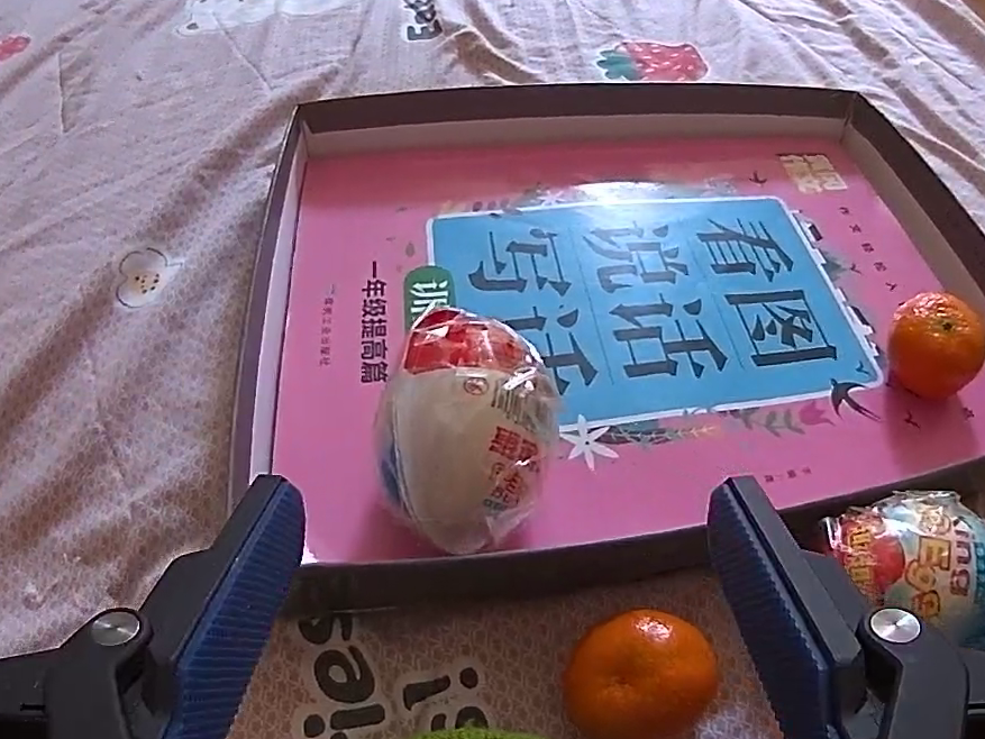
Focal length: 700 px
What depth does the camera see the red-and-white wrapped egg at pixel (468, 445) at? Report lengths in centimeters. Close to 17 cm.
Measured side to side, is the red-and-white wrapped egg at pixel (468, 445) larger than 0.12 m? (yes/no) no
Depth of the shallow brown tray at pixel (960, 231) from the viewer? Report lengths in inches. I'd estimate 11 in.
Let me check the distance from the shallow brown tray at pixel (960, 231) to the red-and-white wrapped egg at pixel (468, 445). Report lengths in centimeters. Roughly 25 cm.
